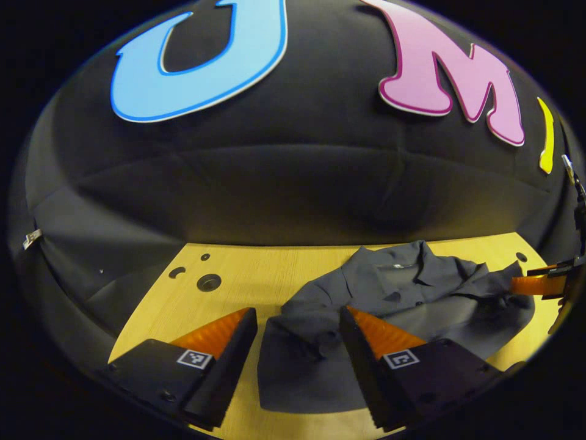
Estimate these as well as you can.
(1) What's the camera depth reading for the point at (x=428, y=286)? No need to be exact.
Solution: 0.28 m.
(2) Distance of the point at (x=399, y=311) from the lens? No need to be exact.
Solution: 0.24 m.
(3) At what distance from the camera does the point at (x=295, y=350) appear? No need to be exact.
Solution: 0.20 m.
